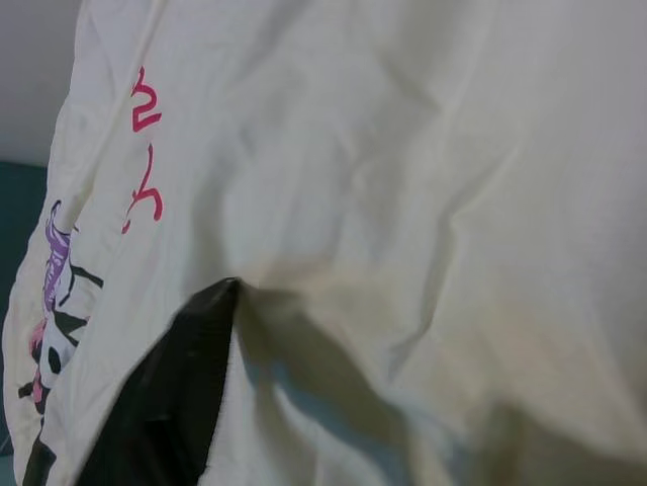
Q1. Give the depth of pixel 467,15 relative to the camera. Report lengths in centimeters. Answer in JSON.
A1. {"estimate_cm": 8.7}

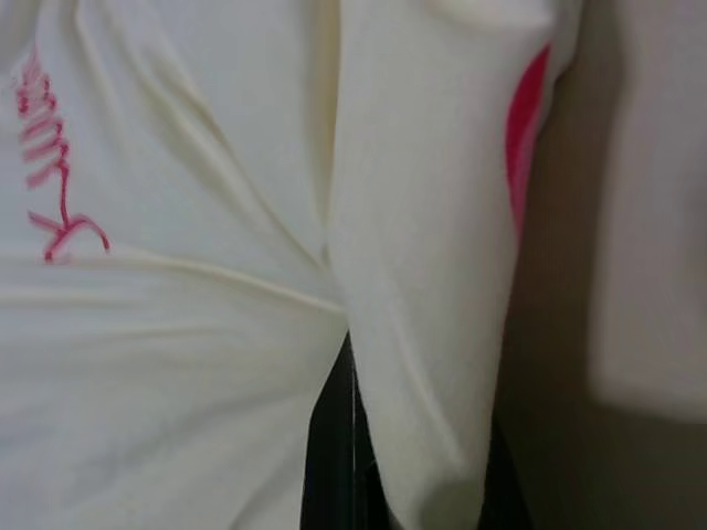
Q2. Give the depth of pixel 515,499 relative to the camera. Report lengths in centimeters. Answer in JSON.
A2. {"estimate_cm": 5.8}

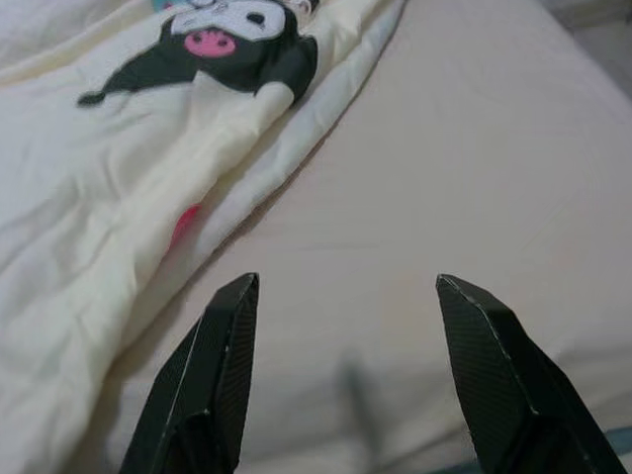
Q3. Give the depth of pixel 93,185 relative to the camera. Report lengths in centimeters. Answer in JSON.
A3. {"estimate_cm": 23.2}

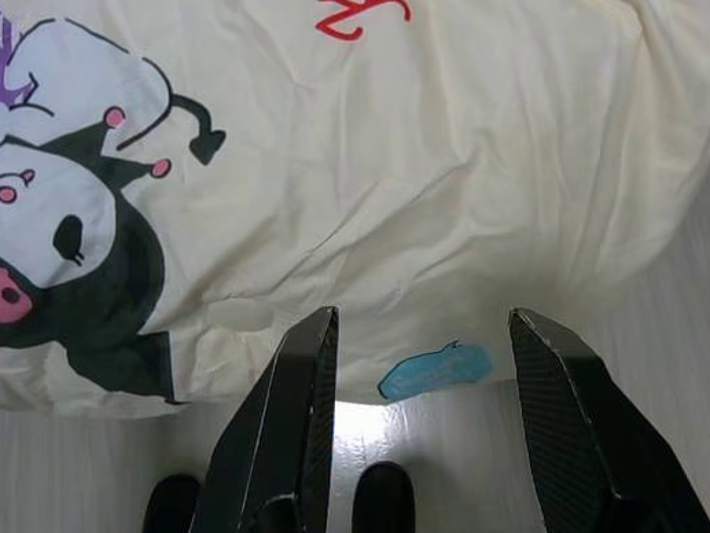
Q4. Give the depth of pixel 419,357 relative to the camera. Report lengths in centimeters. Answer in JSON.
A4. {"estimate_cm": 36.0}

